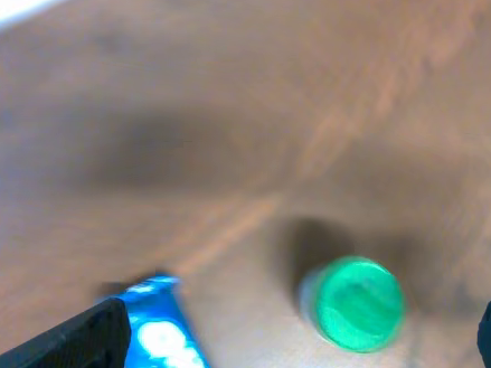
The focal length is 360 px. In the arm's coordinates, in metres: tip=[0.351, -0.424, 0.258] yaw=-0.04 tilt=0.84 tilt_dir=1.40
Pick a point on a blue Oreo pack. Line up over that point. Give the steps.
Blue Oreo pack: at (166, 362)
Going straight down, the gripper lands at: (256, 329)
Gap right in the image ≈ -0.073 m
Gap up in the image ≈ -0.028 m
Image right, in the arm's axes = (cos(yaw), sin(yaw)) = (cos(-0.04), sin(-0.04)) = (0.999, -0.040)
Image up, in the arm's axes = (-sin(yaw), cos(yaw)) = (0.040, 0.999)
Move = gap right * image right + gap up * image up = -0.073 * (0.999, -0.040) + (-0.028) * (0.040, 0.999) = (-0.074, -0.025) m
Target = tip + move = (0.351, -0.424) + (-0.074, -0.025) = (0.277, -0.449) m
Length of the move = sqrt((-0.074)^2 + (-0.025)^2) = 0.078 m
Already lined up (within 0.02 m)? 0.078 >= 0.02, so no
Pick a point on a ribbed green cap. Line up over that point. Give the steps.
Ribbed green cap: at (359, 308)
Going straight down, the gripper lands at: (256, 329)
Gap right in the image ≈ 0.072 m
Gap up in the image ≈ 0.015 m
Image right, in the arm's axes = (cos(yaw), sin(yaw)) = (cos(-0.04), sin(-0.04)) = (0.999, -0.040)
Image up, in the arm's axes = (-sin(yaw), cos(yaw)) = (0.040, 0.999)
Move = gap right * image right + gap up * image up = 0.072 * (0.999, -0.040) + 0.015 * (0.040, 0.999) = (0.073, 0.012) m
Target = tip + move = (0.351, -0.424) + (0.073, 0.012) = (0.424, -0.412) m
Length of the move = sqrt(0.073^2 + 0.012^2) = 0.074 m
Already lined up (within 0.02 m)? 0.074 >= 0.02, so no
